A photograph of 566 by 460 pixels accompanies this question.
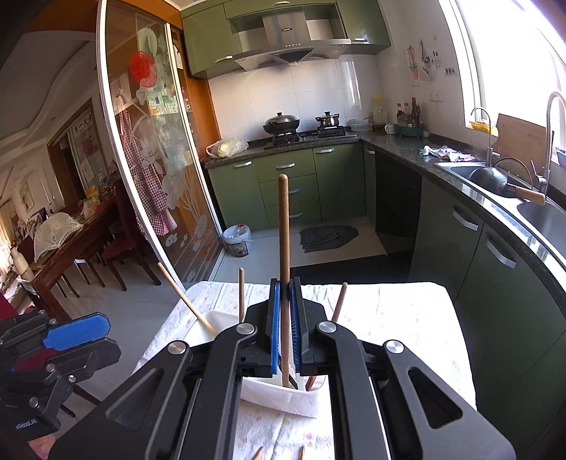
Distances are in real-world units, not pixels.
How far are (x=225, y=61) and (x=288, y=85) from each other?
0.673m

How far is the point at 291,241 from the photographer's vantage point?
188.9 cm

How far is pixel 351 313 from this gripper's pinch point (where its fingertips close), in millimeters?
280

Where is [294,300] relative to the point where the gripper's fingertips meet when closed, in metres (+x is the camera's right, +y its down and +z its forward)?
(0.005, -0.005, -0.029)

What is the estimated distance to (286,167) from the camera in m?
1.649

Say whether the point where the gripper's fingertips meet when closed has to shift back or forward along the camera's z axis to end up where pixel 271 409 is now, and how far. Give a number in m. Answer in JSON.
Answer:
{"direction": "forward", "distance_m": 0.103}

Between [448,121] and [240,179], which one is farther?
[240,179]

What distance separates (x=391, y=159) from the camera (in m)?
1.032

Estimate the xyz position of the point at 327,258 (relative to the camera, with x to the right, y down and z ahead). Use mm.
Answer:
(347, 184, 1592)

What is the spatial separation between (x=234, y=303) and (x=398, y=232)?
3.477 feet

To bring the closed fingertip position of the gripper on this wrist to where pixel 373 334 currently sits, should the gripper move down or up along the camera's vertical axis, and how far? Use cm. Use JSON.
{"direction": "down", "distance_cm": 12.9}

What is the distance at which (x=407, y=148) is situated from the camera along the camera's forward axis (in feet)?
3.288

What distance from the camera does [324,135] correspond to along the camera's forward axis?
1.657m

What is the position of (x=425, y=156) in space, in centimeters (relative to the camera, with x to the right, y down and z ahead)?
(68.7, -36.6, 82.8)

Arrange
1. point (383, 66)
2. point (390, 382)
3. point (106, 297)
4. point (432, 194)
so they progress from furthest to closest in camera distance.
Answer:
point (106, 297), point (383, 66), point (432, 194), point (390, 382)

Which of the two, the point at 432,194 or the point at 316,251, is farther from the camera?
the point at 316,251

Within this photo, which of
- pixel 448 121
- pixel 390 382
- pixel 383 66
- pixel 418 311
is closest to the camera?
pixel 390 382

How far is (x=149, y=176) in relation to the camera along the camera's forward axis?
102.0 centimetres

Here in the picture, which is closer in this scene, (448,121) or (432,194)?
(432,194)

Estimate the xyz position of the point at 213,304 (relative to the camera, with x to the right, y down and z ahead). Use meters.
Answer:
(-0.147, 0.153, 0.441)

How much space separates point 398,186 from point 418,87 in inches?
39.36

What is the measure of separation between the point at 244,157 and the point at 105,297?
6.438ft

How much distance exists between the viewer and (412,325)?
0.298 m

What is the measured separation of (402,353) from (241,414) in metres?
0.290

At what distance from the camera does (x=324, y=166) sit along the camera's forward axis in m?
1.629

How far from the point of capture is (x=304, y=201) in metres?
1.807

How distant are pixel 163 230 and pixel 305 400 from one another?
1192mm
